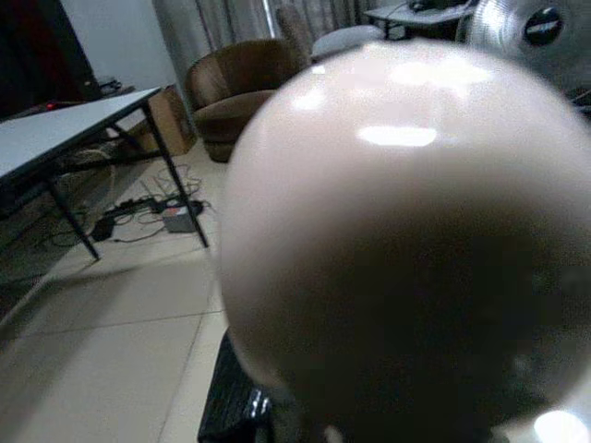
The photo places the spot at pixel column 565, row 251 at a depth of 7 centimetres.
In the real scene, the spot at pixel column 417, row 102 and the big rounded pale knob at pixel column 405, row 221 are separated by 2 centimetres, point to point.
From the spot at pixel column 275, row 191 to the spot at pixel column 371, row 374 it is 4 centimetres.
